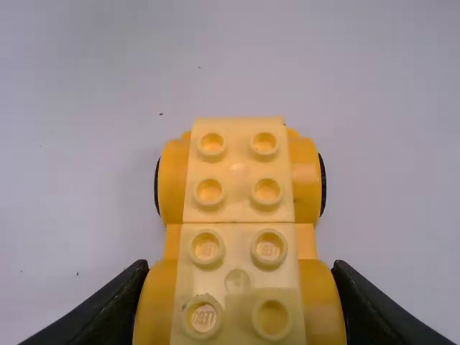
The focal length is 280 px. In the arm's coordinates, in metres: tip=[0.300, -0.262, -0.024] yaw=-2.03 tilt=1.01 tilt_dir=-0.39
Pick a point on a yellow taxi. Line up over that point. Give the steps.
Yellow taxi: at (238, 169)
Spot straight below the gripper: (237, 277)
Offset right in the picture ≈ 0.003 m
Offset up in the picture ≈ 0.025 m
Picture right, in the arm's axes = (cos(yaw), sin(yaw)) = (cos(-2.03), sin(-2.03)) = (-0.443, -0.896)
Picture up, in the arm's axes = (-sin(yaw), cos(yaw)) = (0.896, -0.443)
Move = offset right × picture right + offset up × picture up = 0.003 × (-0.443, -0.896) + 0.025 × (0.896, -0.443) = (0.021, -0.014) m
Goal = tip + move = (0.300, -0.262) + (0.021, -0.014) = (0.321, -0.276) m
Length of the move = √(0.021² + (-0.014)²) = 0.025 m
Lined up before the move (within 0.02 m)? 0.025 ≥ 0.02, so no
